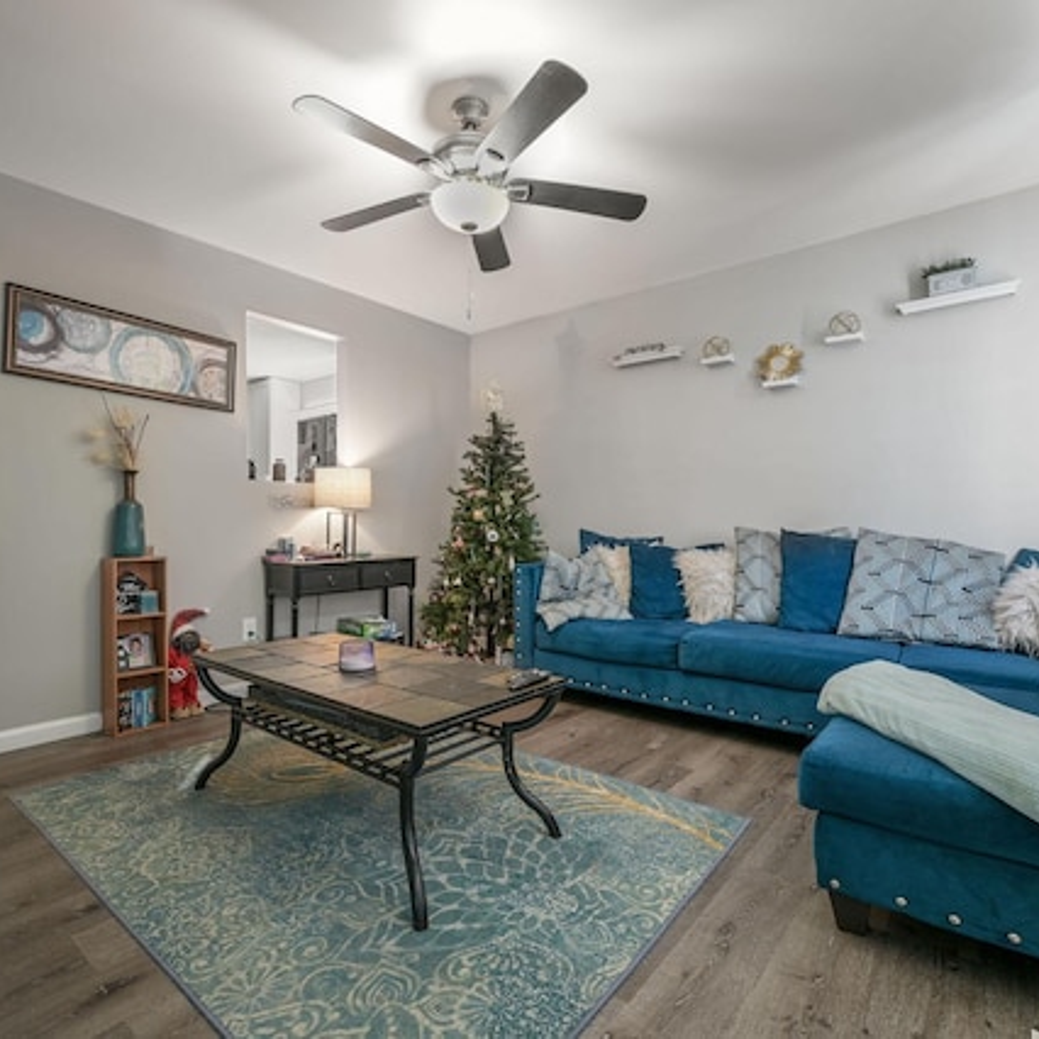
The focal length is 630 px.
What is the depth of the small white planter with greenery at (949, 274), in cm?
318.2
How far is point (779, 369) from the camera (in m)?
3.746
